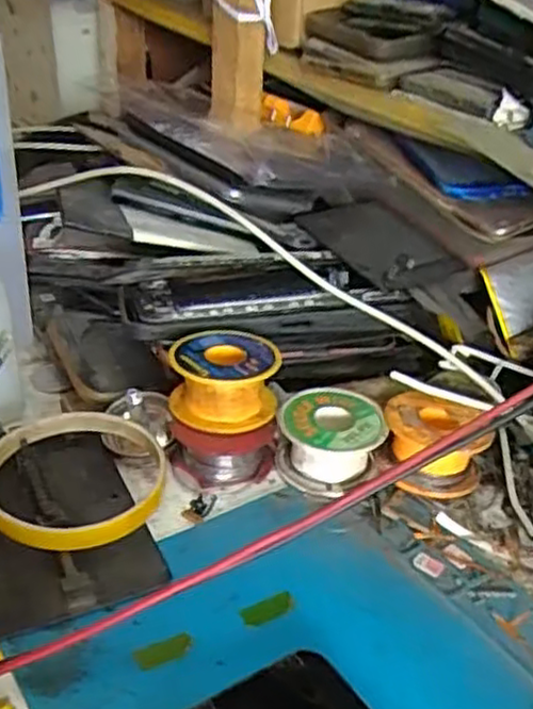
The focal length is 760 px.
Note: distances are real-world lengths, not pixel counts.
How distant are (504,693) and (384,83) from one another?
0.327 metres

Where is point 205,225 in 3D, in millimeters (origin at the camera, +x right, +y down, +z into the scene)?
(-37, -76, 466)

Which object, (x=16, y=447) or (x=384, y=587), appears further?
(x=16, y=447)

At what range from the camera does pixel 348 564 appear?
13.09 inches

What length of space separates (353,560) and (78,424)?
5.94 inches

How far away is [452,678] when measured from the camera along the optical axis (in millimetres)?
284

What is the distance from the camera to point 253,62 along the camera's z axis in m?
0.503

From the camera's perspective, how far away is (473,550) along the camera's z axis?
13.51 inches

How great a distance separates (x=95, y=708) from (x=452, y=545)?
171mm

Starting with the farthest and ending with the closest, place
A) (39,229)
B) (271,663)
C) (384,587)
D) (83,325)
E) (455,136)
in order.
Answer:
(39,229) → (83,325) → (455,136) → (384,587) → (271,663)

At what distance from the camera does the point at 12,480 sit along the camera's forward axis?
0.353m

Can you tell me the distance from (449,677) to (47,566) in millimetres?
168

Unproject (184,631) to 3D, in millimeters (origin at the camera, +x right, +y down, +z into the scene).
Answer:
(-32, 111, 296)

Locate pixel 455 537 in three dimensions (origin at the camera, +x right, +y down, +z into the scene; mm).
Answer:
(87, 85, 348)

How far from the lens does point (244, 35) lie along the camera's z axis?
0.494m

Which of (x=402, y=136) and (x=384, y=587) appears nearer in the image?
(x=384, y=587)

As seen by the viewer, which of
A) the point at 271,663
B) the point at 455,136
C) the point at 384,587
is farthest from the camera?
the point at 455,136

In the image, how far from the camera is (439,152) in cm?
43.4

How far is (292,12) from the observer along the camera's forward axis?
19.90 inches

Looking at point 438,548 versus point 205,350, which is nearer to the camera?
point 438,548

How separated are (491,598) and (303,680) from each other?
1.632 ft

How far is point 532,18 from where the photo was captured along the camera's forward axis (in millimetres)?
378

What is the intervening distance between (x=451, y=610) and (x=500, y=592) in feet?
0.083
